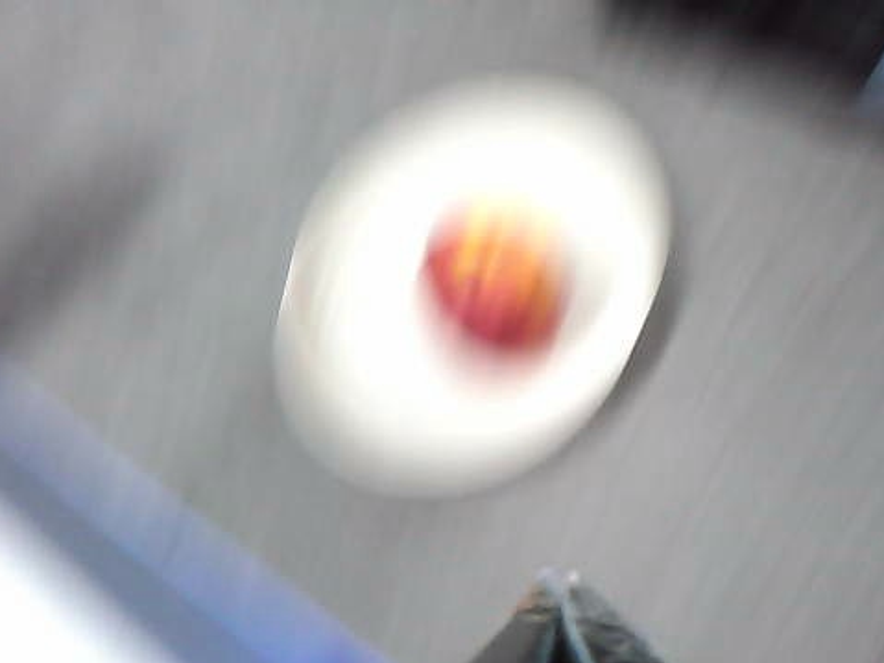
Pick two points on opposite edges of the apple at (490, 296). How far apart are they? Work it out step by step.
Actual size ~ 6.4 cm
Opposite edges: (479, 343), (511, 218)
Apparent size = sqrt((511 - 479)**2 + (343 - 218)**2) = 129 px
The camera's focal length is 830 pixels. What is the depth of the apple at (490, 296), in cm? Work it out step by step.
Distance = focal length * actual size / apparent size = 830 * 6.4 / 129 = 41.2 cm
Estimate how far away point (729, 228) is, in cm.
46.8
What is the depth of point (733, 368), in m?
0.430
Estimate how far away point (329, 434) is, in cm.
44.9
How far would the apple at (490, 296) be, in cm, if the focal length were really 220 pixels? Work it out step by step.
Distance = focal length * actual size / apparent size = 220 * 6.4 / 129 = 10.9 cm
